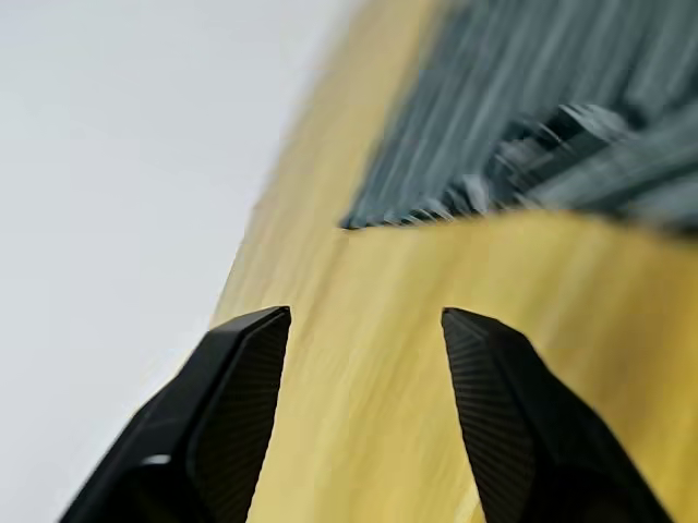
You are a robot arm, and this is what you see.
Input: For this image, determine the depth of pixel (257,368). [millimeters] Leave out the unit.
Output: 75
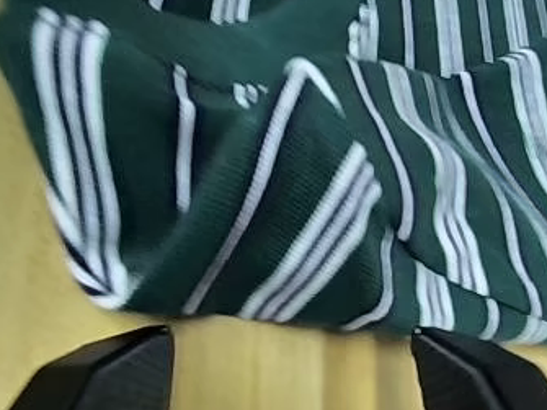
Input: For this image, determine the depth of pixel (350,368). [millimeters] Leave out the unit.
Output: 119
